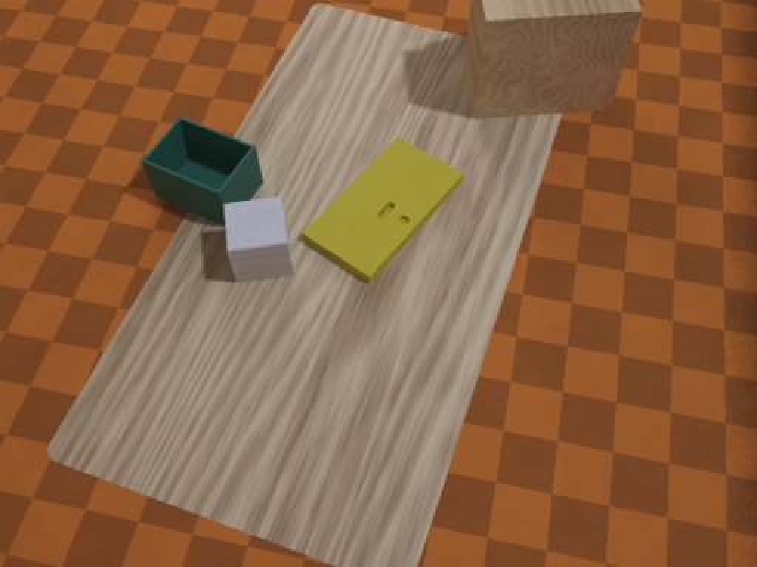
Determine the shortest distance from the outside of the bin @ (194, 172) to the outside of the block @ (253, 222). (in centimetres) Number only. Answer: 0.9
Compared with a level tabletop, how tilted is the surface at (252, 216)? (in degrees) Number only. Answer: 0
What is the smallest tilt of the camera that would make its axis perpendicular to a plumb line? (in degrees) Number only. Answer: 58
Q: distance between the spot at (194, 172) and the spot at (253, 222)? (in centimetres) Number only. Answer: 11.1
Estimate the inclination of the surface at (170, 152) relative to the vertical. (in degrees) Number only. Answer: 0
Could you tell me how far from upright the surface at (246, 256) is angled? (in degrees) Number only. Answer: 1
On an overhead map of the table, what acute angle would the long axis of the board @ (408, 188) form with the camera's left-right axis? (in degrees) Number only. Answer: 52
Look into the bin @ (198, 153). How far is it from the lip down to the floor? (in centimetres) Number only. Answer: 4.2
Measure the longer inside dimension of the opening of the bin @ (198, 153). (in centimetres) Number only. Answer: 6.7
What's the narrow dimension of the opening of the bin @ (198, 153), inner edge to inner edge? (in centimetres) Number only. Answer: 4.8
